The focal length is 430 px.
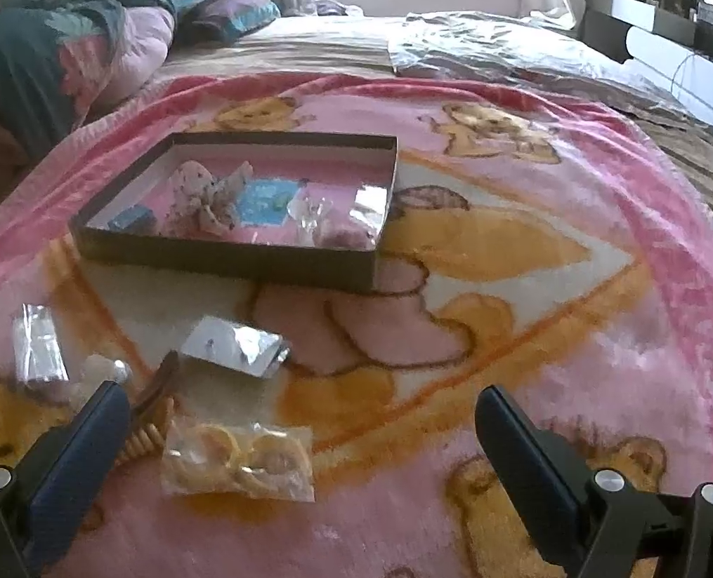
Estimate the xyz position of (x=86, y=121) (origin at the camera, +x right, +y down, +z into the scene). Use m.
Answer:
(-0.503, -0.318, 0.651)

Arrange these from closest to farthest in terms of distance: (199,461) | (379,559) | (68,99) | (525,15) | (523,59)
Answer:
(379,559) < (199,461) < (68,99) < (523,59) < (525,15)

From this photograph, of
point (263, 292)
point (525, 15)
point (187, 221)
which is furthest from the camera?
point (525, 15)

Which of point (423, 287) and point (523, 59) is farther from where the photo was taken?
point (523, 59)

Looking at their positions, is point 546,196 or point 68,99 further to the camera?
point 68,99

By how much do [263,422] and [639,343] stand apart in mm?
292

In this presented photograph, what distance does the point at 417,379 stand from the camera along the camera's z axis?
0.278 m

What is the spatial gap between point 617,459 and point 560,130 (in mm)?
532

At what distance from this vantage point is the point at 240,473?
0.674 feet

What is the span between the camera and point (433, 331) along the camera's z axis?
310 mm

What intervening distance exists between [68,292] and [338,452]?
288 mm

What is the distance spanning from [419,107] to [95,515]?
66.8cm

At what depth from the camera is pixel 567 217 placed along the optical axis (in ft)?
1.363

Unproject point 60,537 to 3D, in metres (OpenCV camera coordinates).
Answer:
(-0.057, 0.052, 0.061)

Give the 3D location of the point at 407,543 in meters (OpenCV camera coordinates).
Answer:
(0.029, 0.130, 0.192)

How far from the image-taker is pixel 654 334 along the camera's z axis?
0.982 ft

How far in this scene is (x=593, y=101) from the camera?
71.4 cm

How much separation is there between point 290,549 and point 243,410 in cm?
9.5

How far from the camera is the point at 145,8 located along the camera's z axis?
0.891 meters

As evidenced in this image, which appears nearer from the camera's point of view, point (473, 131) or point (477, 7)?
point (473, 131)

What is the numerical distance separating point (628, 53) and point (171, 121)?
2.388 metres

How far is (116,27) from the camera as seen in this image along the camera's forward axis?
58.4 cm

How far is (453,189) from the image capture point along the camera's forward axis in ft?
1.504
